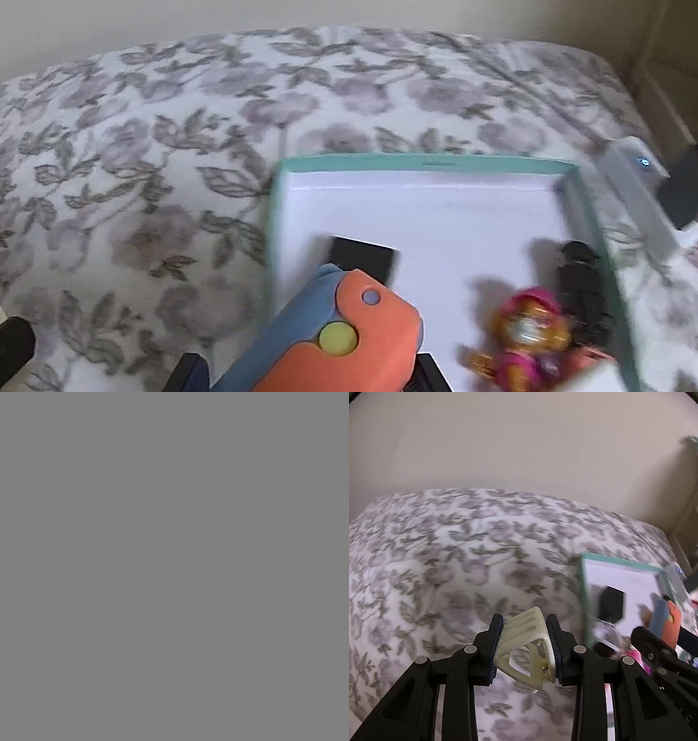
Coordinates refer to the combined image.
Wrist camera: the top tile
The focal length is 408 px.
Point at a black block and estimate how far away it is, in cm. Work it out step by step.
Pixel: (364, 254)
Edge pixels: (328, 250), (393, 268)
Apparent span = √((393 − 328)² + (268 − 250)²) = 67 px
Physical span ≈ 4.0 cm
Distance from the camera = focal length × physical span ÷ apparent span = 408 × 4.0 ÷ 67 = 24.4 cm
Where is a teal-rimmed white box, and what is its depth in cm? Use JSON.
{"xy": [427, 165], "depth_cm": 28.2}
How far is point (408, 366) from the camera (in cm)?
10.5
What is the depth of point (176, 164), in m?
0.341
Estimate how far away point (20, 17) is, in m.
0.438
